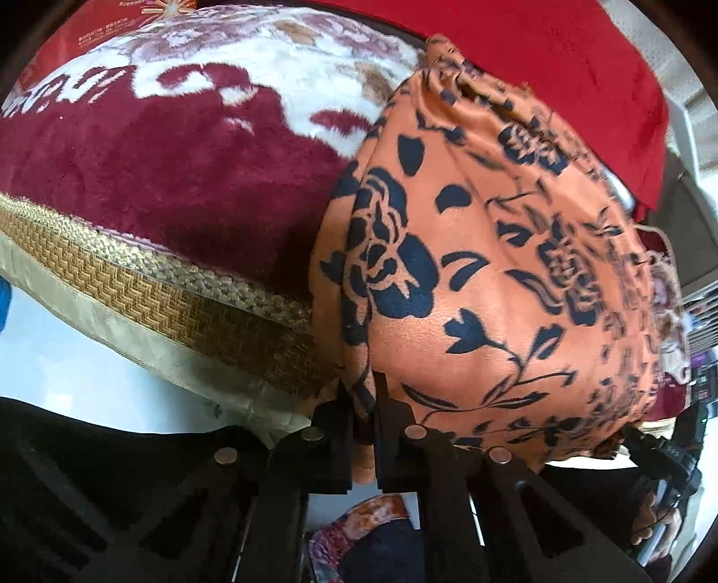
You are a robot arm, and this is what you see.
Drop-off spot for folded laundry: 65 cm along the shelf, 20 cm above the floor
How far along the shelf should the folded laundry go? It should go 65 cm along the shelf.
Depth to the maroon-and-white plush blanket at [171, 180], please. 3.9 in
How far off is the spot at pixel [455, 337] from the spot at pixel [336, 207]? 2.7 in
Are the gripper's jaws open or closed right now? Nearly closed
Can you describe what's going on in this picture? A black gripper is reaching toward an orange cloth with a dark floral pattern, draped at the edge of a bed or seat. Beside the cloth are a plush maroon and white cover and a bright red fabric, with a woven tan mat under the plush cover. At the lower right, a hand is holding another black device.
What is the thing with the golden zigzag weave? A woven mat
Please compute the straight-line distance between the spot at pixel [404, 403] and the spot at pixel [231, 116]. 6.2 in
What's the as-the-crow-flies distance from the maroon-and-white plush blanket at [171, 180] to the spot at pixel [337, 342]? 4.3 in
